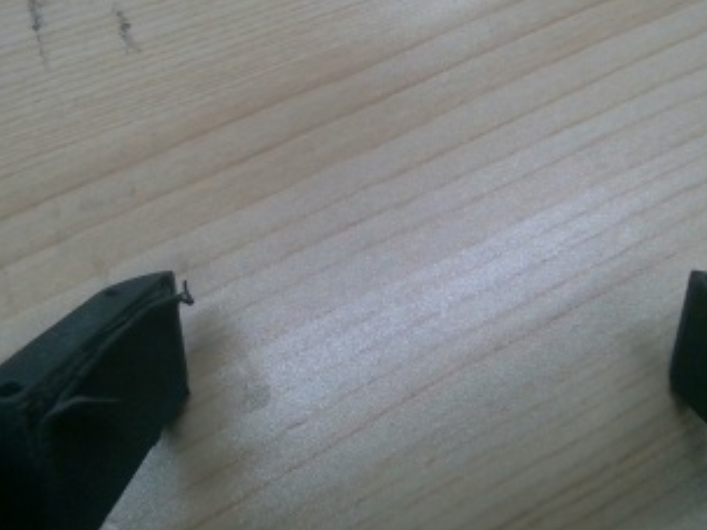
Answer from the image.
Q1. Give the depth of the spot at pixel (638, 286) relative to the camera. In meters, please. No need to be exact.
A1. About 0.11 m.

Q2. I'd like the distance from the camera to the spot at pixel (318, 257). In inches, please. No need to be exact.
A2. 4 in, roughly.

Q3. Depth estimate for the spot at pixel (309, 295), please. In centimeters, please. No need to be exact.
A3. Its depth is about 11 cm.

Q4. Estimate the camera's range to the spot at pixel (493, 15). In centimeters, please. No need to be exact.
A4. 13 cm or so.

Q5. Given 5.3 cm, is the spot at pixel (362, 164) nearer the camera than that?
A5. No.

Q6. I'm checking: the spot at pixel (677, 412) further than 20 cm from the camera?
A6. No.

